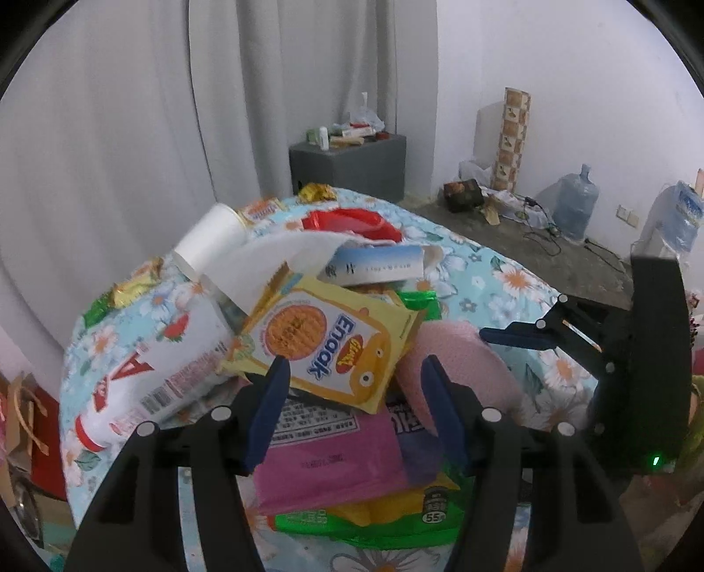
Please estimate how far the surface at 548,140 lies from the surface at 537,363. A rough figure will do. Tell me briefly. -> 174 cm
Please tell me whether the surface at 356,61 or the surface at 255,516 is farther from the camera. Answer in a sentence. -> The surface at 356,61 is farther.
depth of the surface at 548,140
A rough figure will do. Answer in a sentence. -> The surface at 548,140 sits about 114 cm away.
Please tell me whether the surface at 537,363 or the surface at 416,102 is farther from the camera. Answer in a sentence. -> The surface at 416,102 is the more distant one.
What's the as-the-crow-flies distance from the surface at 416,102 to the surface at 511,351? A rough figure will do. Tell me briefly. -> 154 cm or so.
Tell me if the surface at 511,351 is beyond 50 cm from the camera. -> No
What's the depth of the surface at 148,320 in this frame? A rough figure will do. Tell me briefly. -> Looks like 25 cm.
